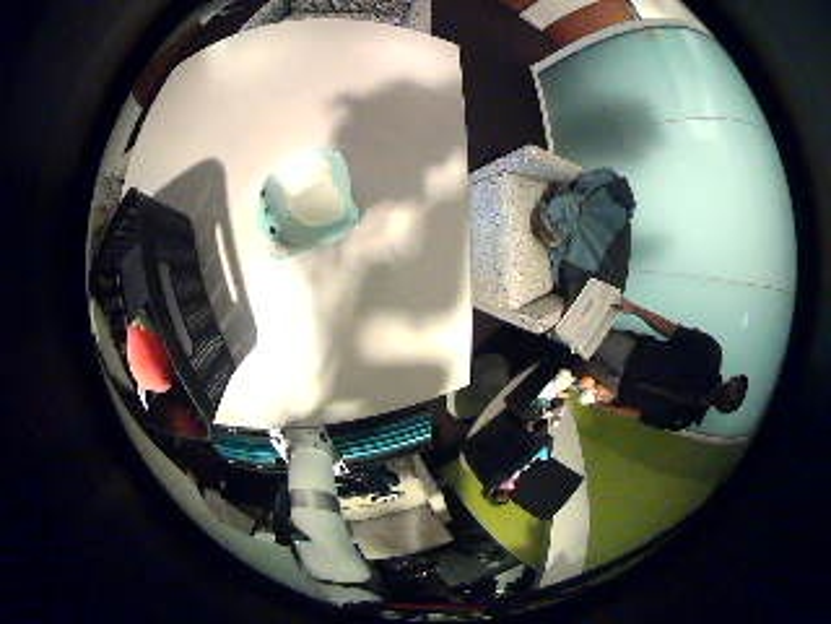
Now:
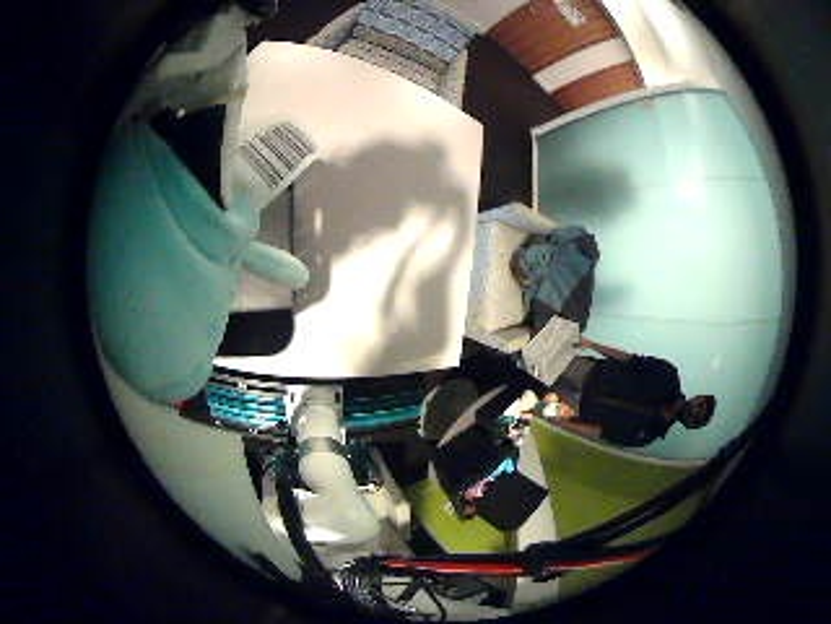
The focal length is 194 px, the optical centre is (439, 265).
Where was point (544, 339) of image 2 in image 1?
[577, 314]
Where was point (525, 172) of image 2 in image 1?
[535, 113]
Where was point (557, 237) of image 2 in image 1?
[583, 184]
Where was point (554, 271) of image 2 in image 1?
[584, 226]
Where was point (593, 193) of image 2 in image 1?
[613, 132]
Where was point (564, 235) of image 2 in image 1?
[592, 180]
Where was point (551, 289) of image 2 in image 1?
[583, 248]
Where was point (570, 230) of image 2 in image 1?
[597, 174]
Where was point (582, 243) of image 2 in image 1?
[614, 188]
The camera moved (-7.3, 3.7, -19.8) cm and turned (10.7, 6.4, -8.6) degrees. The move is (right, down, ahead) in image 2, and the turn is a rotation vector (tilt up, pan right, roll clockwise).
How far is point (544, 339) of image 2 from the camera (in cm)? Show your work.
Same point in image 1: (577, 314)
Lens distortion: too large to triangulate
Depth by eye ≈ 97.6 cm
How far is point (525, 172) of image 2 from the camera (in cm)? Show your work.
Same point in image 1: (535, 113)
Lens distortion: too large to triangulate
Depth by eye ≈ 219.1 cm
